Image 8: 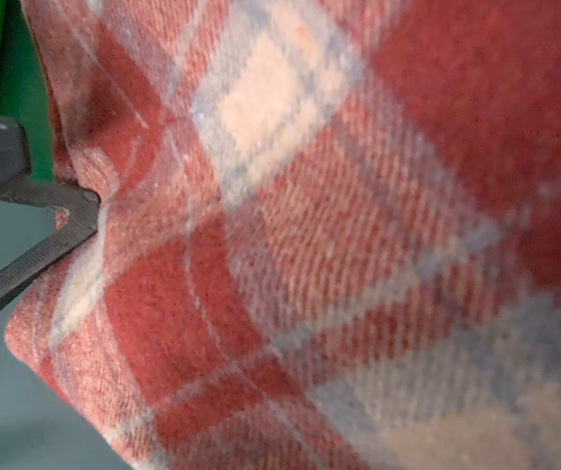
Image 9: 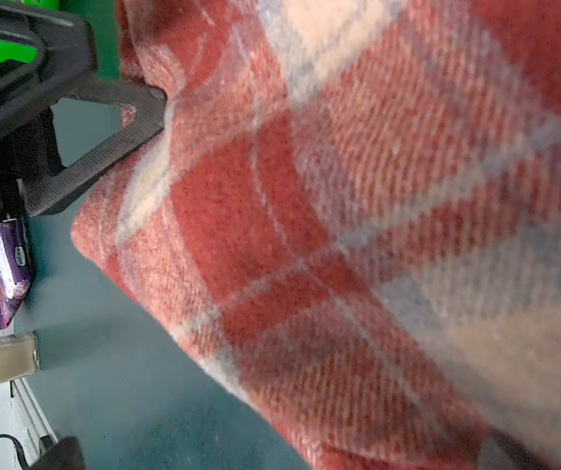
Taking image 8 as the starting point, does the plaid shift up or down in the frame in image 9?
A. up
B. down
A. up
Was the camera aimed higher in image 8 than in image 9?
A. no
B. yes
B. yes
